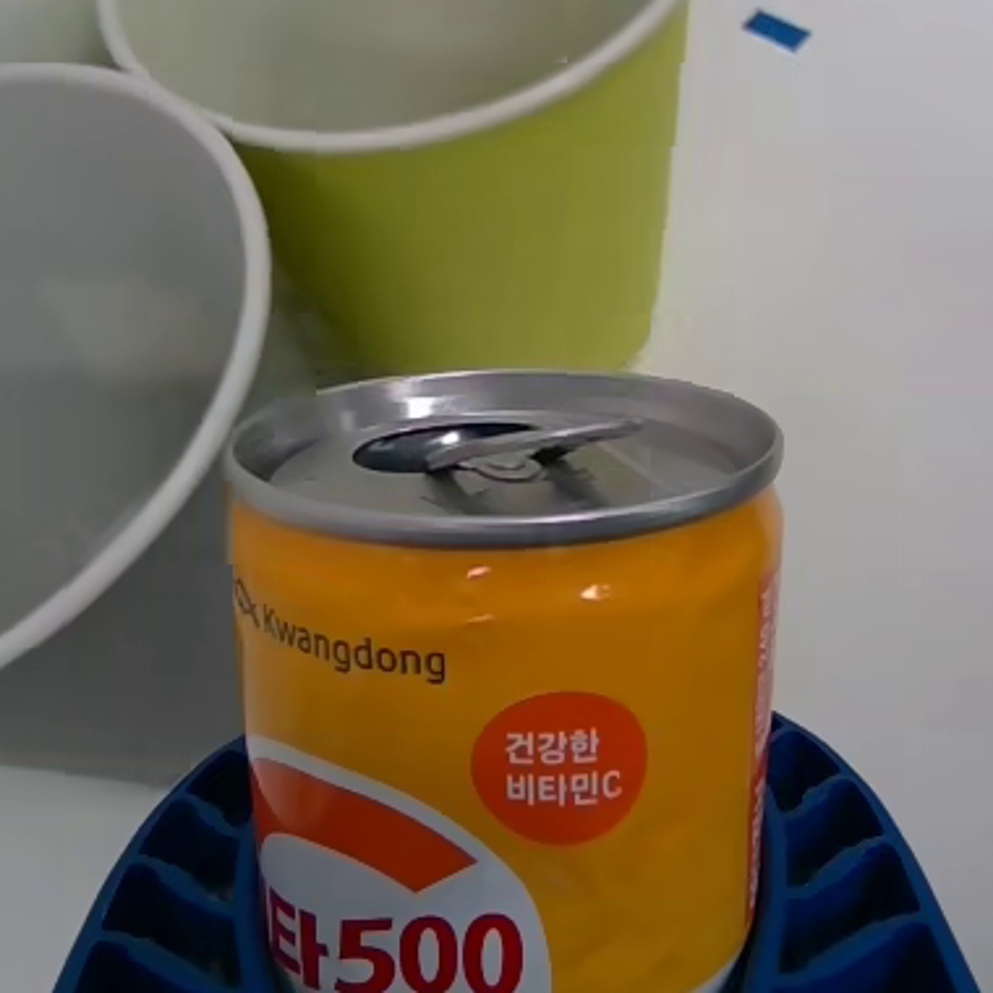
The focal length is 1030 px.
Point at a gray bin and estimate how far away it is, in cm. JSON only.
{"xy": [56, 424], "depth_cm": 43.9}
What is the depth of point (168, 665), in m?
0.291
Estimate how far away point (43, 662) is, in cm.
24.1
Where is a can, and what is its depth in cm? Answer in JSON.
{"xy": [508, 712], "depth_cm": 8.1}
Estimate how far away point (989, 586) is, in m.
0.425
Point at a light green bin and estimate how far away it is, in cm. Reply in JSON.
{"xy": [487, 192], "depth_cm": 31.7}
